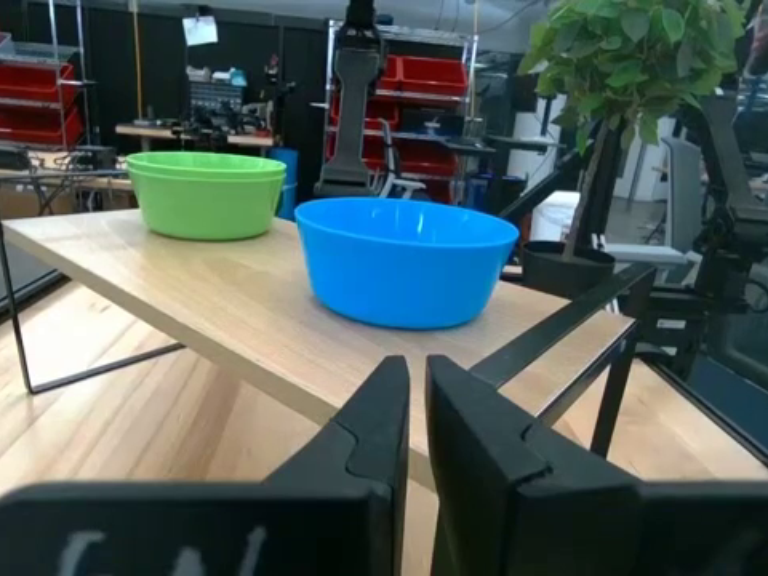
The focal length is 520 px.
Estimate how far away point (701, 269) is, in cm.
84.2
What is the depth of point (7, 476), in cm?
35.0
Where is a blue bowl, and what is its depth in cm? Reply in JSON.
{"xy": [405, 256], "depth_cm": 22.9}
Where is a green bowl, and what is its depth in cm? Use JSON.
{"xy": [196, 208], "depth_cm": 35.9}
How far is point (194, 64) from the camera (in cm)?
454.6
